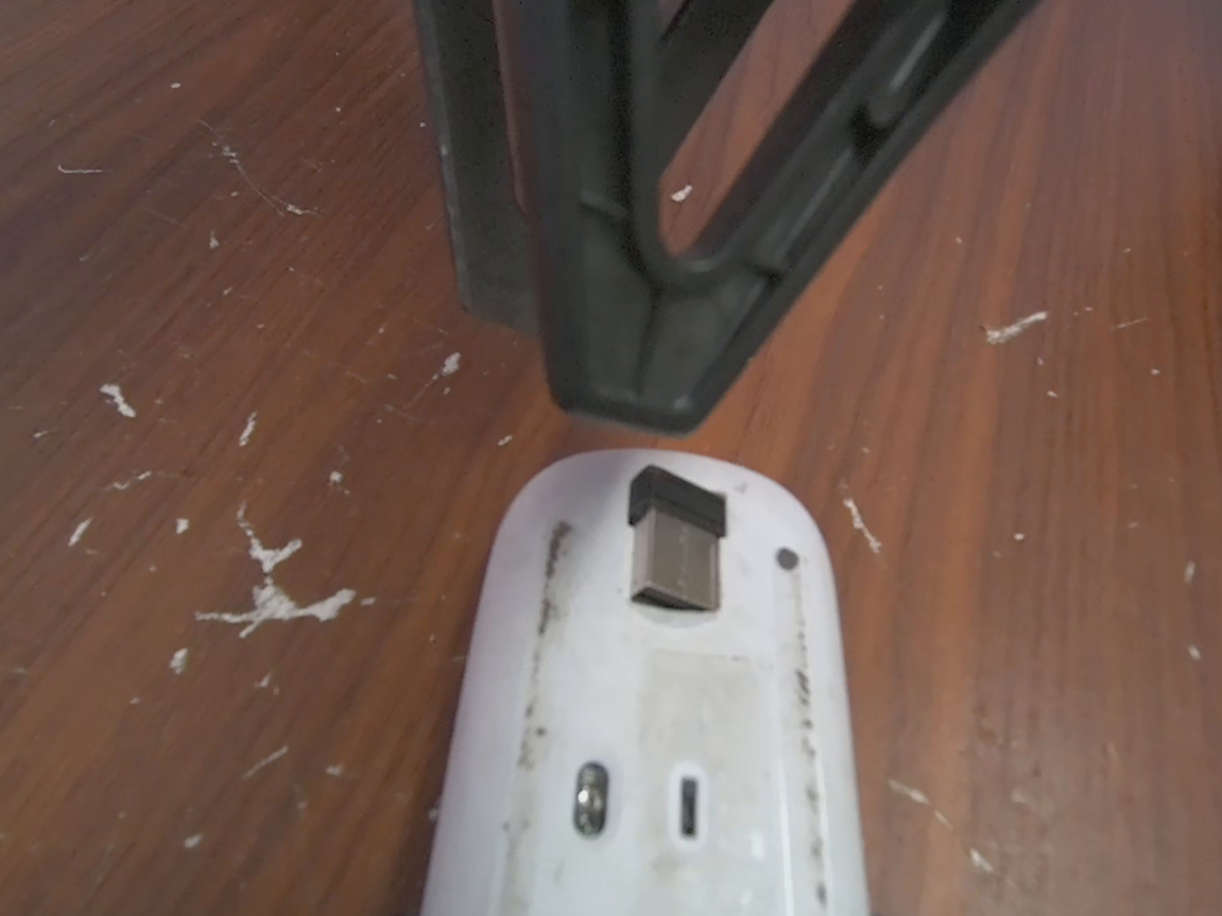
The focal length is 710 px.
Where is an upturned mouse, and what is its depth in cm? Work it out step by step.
Location: (650, 831)
Edges: (445, 780), (855, 780)
Span in the image = 855 − 445 = 410 px
Real span ≈ 5.6 cm
Distance from the camera = focal length × real span / span in the image = 710 × 5.6 / 410 = 9.7 cm
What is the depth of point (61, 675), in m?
0.12
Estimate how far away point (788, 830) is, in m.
0.09
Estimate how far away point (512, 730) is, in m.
0.10
